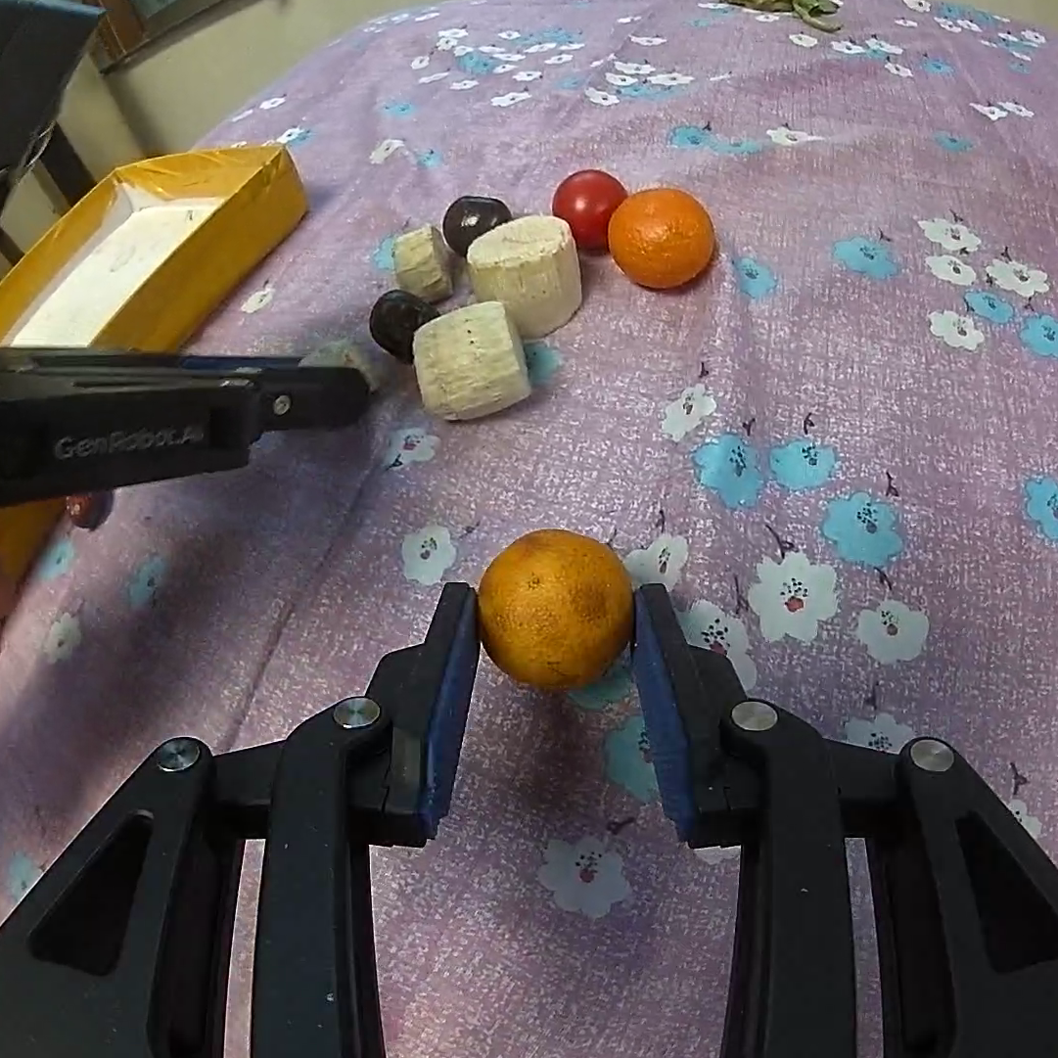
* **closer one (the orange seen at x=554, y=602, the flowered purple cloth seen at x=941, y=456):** The orange.
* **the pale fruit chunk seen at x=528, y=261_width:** 0.034 m.
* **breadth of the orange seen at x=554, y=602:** 0.029 m.
